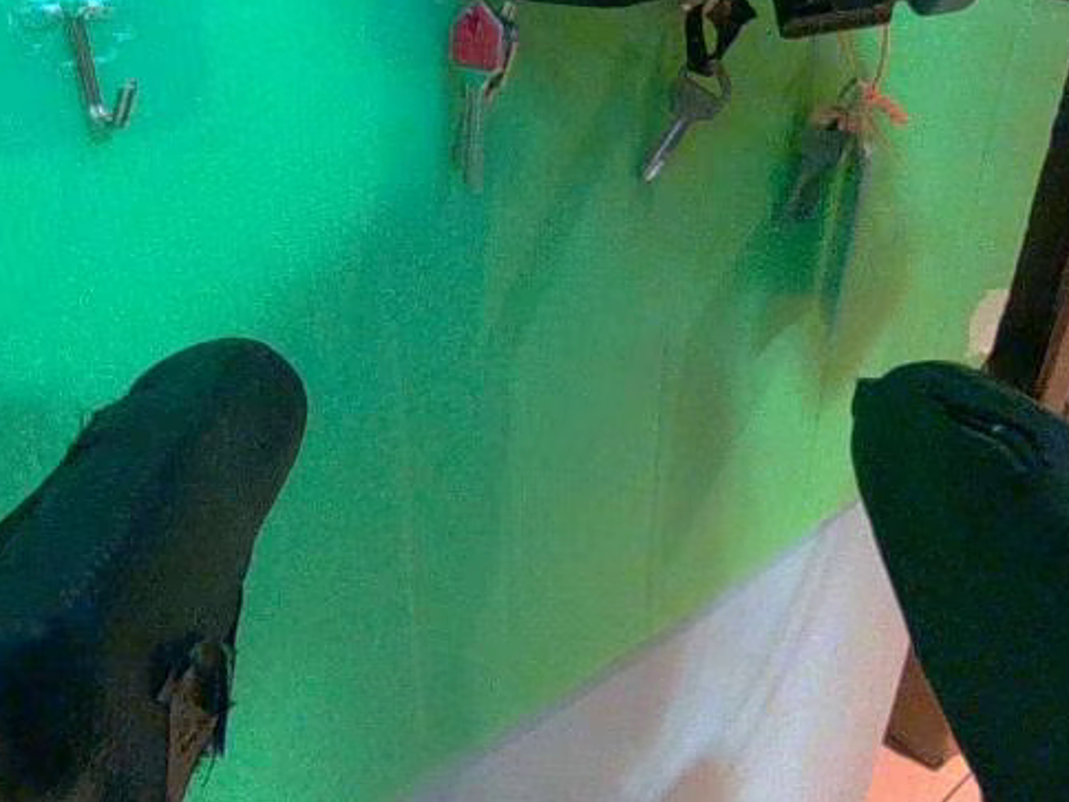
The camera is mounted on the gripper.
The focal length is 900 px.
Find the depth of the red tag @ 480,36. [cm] Around 24 cm
